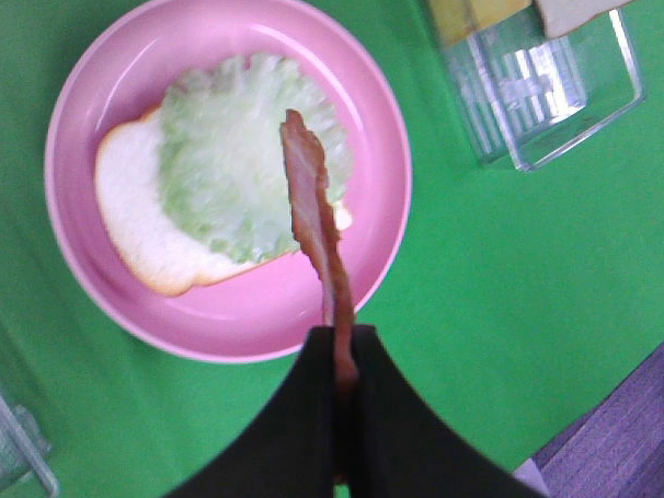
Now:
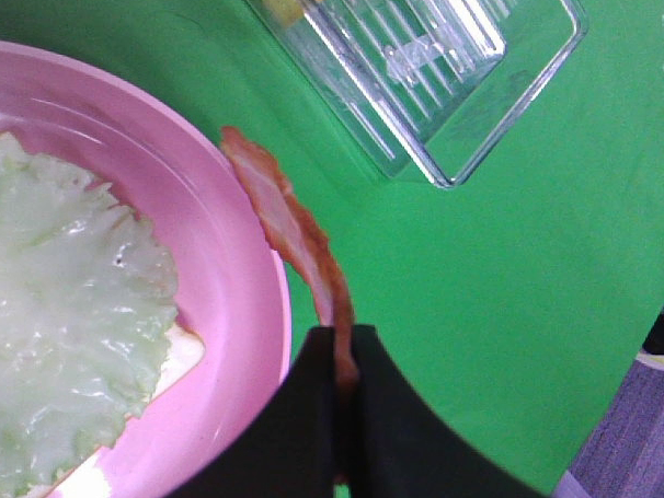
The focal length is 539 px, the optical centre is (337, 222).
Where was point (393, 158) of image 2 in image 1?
[491, 151]
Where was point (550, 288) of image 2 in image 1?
[580, 287]
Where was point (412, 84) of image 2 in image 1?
[515, 107]
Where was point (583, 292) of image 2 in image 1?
[604, 301]
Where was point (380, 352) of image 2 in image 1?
on the gripper
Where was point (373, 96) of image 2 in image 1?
[495, 98]
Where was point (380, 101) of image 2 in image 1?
[499, 102]
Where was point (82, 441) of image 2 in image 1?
[281, 243]
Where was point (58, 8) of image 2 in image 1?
[323, 1]
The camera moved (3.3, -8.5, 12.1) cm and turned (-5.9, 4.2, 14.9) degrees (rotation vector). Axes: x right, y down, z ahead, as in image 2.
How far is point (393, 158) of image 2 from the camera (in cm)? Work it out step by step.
In image 1: (491, 151)
Lens distortion: small
Corrected for the turn = (491, 151) rotated by (5.9, -4.2, -14.9) degrees = (422, 63)
Disparity in y = 63 − 158 = -95 px
Pixels from centre = 63 − 222 = -159 px
Depth = (focal length × move down − pixels from centre × move ahead) / disparity = (539 × (-8.5) − (-159) × 12.1) / (-95) = (-4581.5 − (-1923.9)) / (-95) = -2657.6 / (-95) = 28.0 cm
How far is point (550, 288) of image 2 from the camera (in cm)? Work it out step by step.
In image 1: (580, 287)
Lens distortion: small
Corrected for the turn = (580, 287) rotated by (5.9, -4.2, -14.9) degrees = (535, 173)
Disparity in y = 173 − 288 = -115 px
Pixels from centre = 173 − 222 = -49 px
Depth = (focal length × move down − pixels from centre × move ahead) / disparity = (539 × (-8.5) − (-49) × 12.1) / (-115) = (-4581.5 − (-592.9)) / (-115) = -3988.6 / (-115) = 34.7 cm
